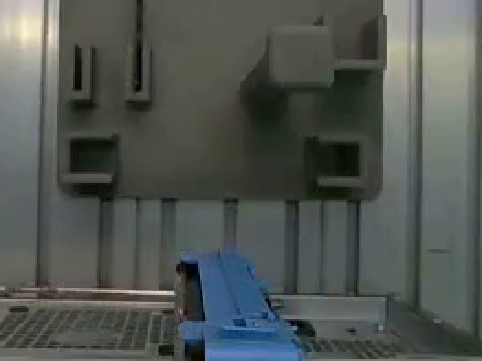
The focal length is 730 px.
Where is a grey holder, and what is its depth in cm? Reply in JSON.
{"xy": [222, 35], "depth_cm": 46.6}
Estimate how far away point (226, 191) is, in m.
0.464
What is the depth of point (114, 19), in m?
0.465
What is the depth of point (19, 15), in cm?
47.5
